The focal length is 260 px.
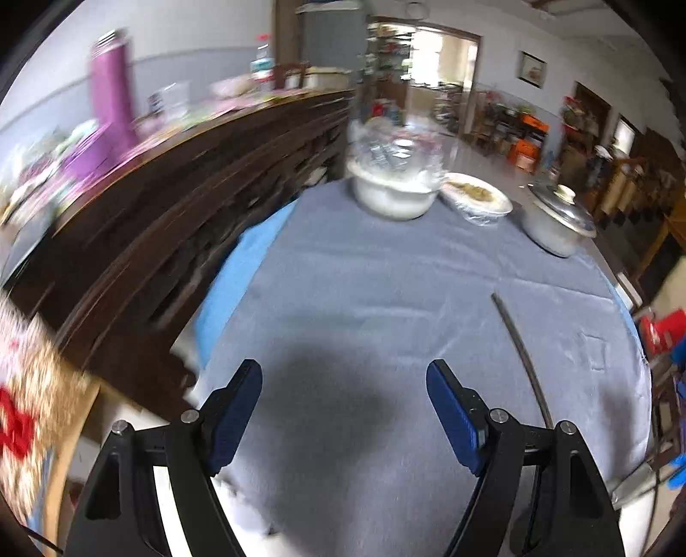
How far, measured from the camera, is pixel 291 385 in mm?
259

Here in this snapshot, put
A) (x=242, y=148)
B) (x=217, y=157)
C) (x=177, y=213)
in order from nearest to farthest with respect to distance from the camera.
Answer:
1. (x=177, y=213)
2. (x=217, y=157)
3. (x=242, y=148)

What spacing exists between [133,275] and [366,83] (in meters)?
3.416

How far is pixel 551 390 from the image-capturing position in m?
0.251

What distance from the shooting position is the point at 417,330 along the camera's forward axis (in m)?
0.314

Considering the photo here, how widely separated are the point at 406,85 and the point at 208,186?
179.11 inches

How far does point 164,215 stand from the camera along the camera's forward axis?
0.758 feet

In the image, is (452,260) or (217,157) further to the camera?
(452,260)

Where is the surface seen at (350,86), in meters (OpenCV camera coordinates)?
(0.083, -2.022, 1.973)

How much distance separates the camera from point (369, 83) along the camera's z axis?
263.6cm

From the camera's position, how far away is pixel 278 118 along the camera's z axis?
0.381 metres

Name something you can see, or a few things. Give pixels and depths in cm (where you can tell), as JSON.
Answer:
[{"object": "covered dish", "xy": [478, 199], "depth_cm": 54.9}, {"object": "grey tablecloth", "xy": [364, 308], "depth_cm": 33.1}, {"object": "purple flask", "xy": [113, 94]}, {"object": "dark carved sideboard", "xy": [163, 206], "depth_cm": 22.5}, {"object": "lidded metal pot", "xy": [558, 222], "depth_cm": 39.5}, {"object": "single dark chopstick", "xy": [522, 355], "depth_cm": 28.8}]

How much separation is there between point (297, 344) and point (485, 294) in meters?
0.284

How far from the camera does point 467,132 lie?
3462 millimetres

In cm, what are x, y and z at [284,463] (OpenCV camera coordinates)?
(-5.4, 15.9, 20.5)

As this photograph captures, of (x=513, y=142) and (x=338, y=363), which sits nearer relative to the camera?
(x=338, y=363)

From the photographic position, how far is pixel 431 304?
1.124 ft

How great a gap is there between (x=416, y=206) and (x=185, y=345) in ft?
1.458
